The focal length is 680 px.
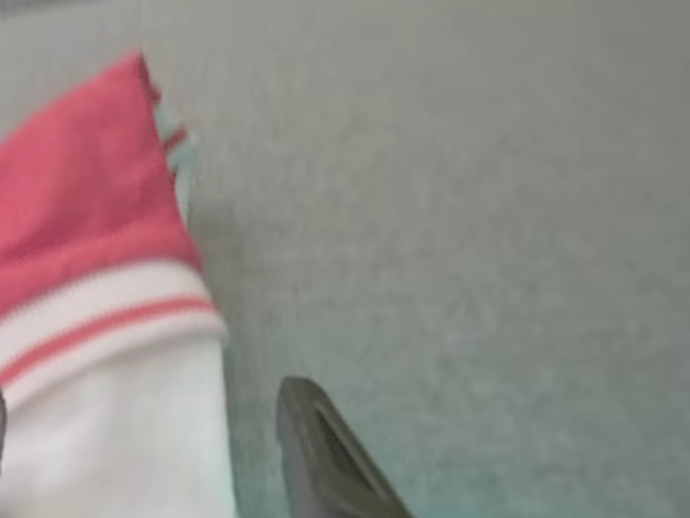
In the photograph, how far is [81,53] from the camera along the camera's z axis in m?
0.237

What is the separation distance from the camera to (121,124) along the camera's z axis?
0.440 ft

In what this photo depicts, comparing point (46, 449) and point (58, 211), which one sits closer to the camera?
point (46, 449)

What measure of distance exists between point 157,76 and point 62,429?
0.150 meters

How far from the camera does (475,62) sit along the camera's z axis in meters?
0.230

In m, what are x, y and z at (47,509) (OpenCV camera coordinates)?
(-0.043, 0.037, 0.091)

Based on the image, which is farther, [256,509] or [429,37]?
[429,37]

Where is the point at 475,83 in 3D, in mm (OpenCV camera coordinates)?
(35, -49, 221)

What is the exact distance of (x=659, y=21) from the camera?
0.841ft

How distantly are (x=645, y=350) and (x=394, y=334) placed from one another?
4.6 cm

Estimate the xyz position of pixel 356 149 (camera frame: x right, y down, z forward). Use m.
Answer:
(0.002, -0.028, 0.193)

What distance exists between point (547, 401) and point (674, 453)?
21 mm

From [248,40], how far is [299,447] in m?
0.180

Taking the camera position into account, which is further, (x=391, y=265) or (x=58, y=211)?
(x=391, y=265)

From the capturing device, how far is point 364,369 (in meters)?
0.138

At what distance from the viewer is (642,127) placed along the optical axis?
0.680ft

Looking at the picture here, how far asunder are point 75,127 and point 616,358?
0.371ft

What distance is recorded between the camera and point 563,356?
0.146 m

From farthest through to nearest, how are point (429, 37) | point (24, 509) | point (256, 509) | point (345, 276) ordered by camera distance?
1. point (429, 37)
2. point (345, 276)
3. point (256, 509)
4. point (24, 509)

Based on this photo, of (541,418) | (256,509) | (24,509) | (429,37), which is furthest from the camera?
(429,37)

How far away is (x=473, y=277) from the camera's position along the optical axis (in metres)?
0.159

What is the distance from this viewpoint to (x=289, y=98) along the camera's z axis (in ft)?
0.693
